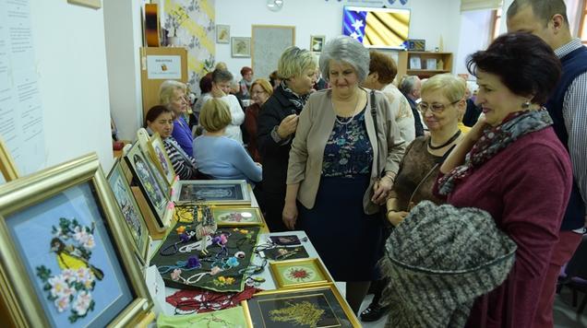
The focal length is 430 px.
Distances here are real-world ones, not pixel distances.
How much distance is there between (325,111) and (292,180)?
387 millimetres

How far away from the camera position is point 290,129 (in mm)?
2225

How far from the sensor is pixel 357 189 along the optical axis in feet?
6.86

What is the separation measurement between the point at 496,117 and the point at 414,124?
204cm

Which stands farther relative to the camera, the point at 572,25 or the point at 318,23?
the point at 318,23

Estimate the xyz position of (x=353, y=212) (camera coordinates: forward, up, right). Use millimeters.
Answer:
(2141, -240, 299)

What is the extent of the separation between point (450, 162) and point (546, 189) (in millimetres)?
468

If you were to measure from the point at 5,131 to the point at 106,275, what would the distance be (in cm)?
42

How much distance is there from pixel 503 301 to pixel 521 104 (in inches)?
20.9

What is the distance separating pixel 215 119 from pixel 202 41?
591 cm

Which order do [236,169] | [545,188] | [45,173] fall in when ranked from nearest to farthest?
[45,173], [545,188], [236,169]

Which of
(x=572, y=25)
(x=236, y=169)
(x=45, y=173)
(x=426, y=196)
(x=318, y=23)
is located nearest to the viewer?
(x=45, y=173)

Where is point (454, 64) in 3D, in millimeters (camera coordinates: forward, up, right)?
(9641, 2209, 3586)

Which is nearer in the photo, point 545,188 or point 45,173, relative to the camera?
point 45,173

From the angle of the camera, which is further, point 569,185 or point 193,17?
point 193,17

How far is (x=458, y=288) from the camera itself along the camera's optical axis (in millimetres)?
1079

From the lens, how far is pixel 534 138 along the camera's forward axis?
1.12 metres

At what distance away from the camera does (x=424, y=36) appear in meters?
9.95

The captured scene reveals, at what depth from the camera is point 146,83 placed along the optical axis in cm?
385

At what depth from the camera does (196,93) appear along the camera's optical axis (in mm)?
7926

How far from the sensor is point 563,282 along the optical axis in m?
2.71

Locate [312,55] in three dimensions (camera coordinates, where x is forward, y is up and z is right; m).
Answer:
(2.39, 0.60, 0.10)

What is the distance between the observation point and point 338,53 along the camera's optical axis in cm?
199
